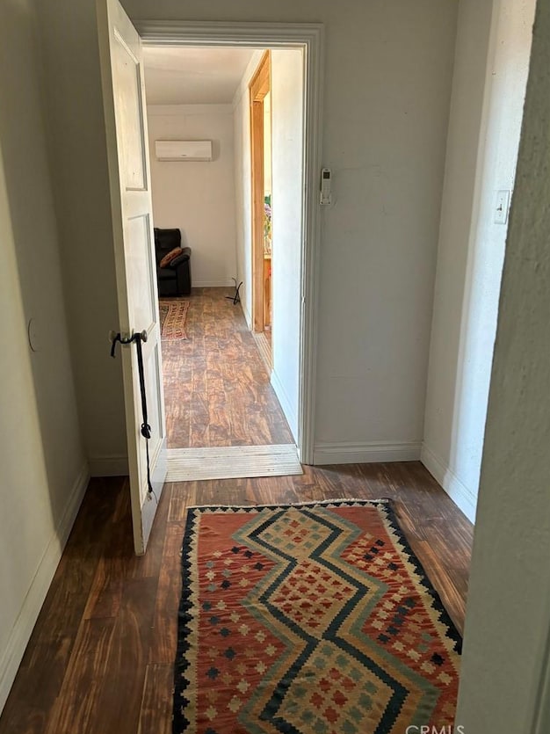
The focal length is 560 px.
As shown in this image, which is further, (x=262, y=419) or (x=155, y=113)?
(x=155, y=113)

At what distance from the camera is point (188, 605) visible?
77.6 inches

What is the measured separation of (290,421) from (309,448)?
1.63ft

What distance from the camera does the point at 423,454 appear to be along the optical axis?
2.98 meters

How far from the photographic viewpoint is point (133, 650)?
178cm

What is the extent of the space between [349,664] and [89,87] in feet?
7.95

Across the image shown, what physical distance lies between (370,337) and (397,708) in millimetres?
1681

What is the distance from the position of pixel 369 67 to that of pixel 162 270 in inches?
210

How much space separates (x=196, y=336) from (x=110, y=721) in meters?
4.25

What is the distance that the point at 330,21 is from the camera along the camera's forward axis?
2413mm

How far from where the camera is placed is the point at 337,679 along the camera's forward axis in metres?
1.67

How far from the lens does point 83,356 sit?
2688 mm

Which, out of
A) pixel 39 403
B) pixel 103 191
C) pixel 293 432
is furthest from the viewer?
pixel 293 432

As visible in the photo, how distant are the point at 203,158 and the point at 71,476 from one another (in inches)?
243

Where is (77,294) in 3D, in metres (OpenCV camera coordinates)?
(-0.91, -0.33, 2.61)

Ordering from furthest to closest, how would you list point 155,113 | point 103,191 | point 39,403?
point 155,113 > point 103,191 > point 39,403

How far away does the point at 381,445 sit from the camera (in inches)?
118

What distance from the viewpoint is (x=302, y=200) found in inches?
106

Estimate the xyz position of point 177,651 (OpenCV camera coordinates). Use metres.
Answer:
(-0.31, 0.90, 1.77)

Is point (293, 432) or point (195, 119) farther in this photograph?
point (195, 119)

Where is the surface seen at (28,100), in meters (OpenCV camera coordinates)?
(-0.94, -1.01, 2.13)

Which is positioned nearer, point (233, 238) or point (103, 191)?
point (103, 191)

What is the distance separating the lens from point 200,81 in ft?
19.0
